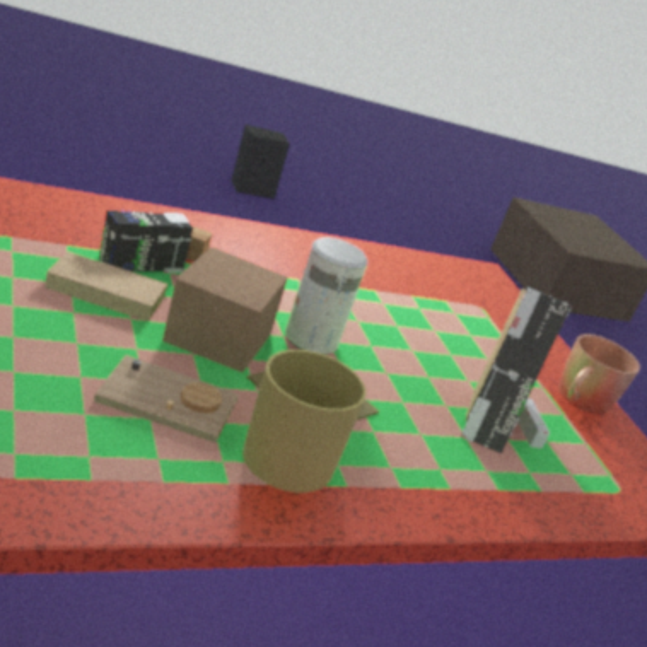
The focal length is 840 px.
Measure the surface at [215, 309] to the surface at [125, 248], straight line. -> 18.1 centimetres
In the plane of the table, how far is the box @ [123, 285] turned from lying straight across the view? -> 8°
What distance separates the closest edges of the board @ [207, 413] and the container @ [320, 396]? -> 2.5 centimetres
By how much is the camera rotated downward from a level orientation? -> 27°
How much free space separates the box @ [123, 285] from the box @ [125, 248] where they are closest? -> 2.1 centimetres
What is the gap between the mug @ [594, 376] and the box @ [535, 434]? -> 6.3 centimetres
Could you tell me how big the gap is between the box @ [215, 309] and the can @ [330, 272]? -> 1.6 centimetres
